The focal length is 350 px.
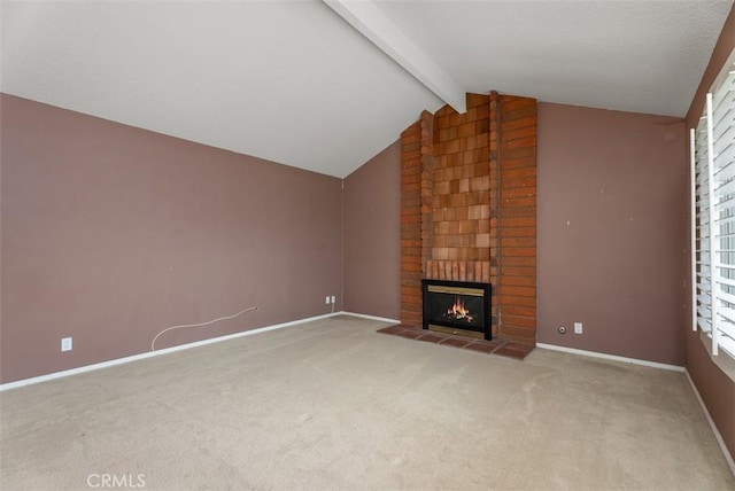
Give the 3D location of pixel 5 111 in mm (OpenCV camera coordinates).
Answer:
(-2900, -1071, 2783)

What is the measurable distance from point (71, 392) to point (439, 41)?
13.7ft

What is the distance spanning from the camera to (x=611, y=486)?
1642 millimetres

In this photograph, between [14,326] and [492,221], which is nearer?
[14,326]

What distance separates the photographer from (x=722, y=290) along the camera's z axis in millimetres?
2051

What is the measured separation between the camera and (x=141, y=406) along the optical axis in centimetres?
246

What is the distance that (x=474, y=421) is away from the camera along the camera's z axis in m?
2.26

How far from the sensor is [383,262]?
544cm

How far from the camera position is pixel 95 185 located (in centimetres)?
327

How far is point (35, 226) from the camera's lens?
2.93 meters

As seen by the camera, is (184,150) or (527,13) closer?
(527,13)

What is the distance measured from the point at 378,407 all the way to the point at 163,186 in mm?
3160

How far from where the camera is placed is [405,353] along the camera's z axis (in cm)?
373

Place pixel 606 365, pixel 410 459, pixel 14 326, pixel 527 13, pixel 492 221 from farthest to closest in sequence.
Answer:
pixel 492 221
pixel 606 365
pixel 14 326
pixel 527 13
pixel 410 459

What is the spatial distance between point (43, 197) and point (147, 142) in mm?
1035

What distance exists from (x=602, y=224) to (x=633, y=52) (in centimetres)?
175

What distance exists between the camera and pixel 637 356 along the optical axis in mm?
3422

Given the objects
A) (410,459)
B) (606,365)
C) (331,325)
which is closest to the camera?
(410,459)

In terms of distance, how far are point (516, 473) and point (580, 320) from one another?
99.7 inches

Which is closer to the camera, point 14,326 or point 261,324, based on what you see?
point 14,326

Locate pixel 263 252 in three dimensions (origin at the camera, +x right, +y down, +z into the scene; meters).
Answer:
(-1.42, 0.10, 4.76)

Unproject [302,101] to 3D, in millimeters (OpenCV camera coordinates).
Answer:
(-717, -1592, 3842)

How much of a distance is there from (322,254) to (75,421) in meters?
3.68
